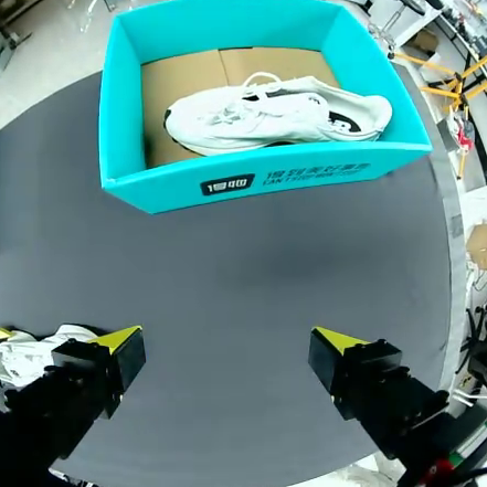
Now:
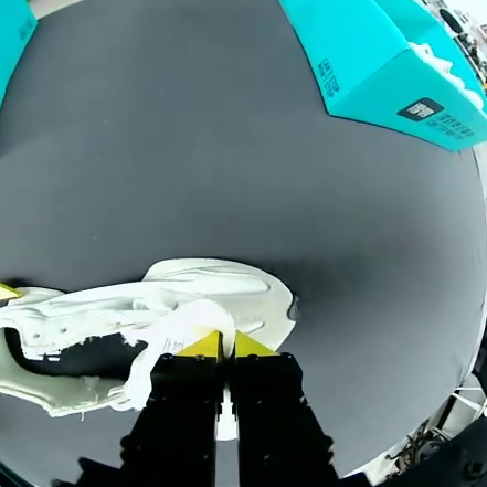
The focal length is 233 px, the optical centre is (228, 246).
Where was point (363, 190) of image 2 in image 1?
[182, 276]
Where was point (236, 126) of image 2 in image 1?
[86, 245]
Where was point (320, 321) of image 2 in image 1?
[155, 369]
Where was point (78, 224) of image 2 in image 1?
[31, 303]
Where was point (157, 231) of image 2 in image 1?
[60, 309]
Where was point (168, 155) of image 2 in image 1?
[58, 268]
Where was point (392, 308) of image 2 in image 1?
[233, 369]
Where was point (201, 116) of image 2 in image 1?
[69, 240]
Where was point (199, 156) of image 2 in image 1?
[71, 268]
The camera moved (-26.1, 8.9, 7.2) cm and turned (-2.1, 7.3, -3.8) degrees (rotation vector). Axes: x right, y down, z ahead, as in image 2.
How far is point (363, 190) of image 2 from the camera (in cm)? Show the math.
Match in image 1: (182, 276)
Lens distortion: too large to triangulate
Depth ≈ 23.0 cm
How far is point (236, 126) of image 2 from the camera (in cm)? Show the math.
Match in image 1: (86, 245)
Lens distortion: too large to triangulate
Depth ≈ 20.5 cm
